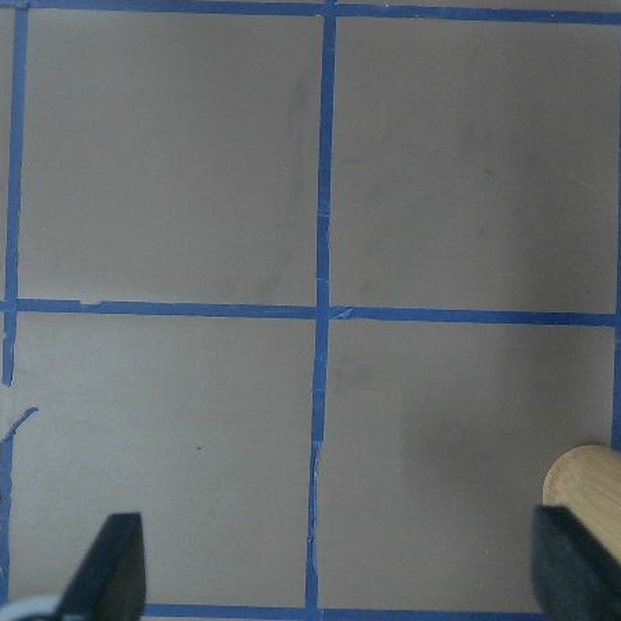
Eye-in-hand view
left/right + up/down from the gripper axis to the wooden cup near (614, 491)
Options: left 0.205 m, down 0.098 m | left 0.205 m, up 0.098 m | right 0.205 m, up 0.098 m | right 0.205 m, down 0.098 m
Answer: right 0.205 m, down 0.098 m
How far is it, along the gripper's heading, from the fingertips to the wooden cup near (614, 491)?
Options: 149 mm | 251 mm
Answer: 251 mm
